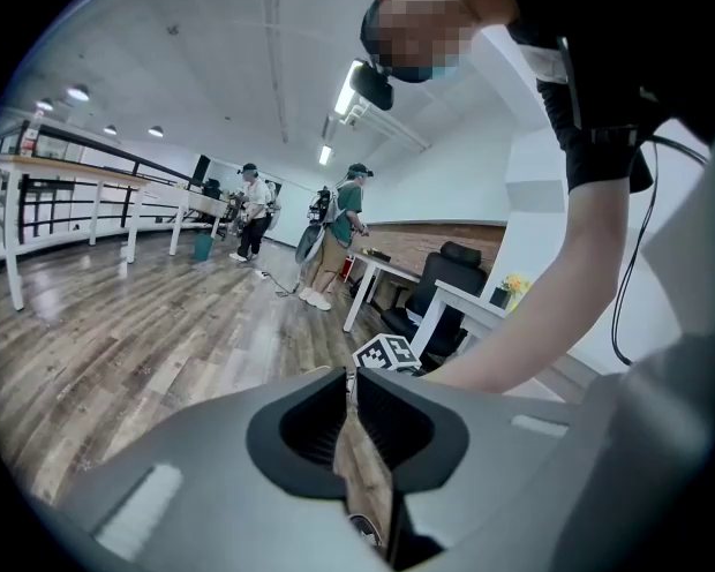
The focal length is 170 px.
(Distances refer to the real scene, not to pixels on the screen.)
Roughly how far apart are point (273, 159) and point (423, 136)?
455.3cm

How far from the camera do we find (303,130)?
11.961ft

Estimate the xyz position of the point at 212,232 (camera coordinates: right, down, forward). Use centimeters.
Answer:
(-241.0, -88.8, 232.8)

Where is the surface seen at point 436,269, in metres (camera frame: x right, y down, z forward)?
(0.675, -0.141, 1.416)

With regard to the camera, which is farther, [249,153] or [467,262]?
[249,153]

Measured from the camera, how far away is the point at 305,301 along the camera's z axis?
1935mm

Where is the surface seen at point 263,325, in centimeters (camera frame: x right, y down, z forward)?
(-69.5, 29.8, 118.4)

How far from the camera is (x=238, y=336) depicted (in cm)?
95.4

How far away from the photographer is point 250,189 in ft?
6.973

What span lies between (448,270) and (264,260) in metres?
2.906

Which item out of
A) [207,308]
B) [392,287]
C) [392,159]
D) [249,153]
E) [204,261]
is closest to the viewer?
[207,308]

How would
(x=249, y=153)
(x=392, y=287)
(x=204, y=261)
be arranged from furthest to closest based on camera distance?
(x=249, y=153)
(x=392, y=287)
(x=204, y=261)

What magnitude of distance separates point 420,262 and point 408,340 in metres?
1.358

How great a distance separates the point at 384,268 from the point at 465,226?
3.199ft

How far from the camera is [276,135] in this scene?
4.114 metres

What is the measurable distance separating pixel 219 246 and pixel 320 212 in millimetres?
2212

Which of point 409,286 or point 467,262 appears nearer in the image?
point 467,262

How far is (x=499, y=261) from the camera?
101.8 cm

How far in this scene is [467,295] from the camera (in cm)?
60.0

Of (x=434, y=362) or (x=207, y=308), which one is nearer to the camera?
(x=207, y=308)

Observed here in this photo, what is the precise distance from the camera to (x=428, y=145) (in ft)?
7.323

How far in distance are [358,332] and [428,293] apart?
778 millimetres

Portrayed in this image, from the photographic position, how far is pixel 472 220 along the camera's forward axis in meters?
1.379
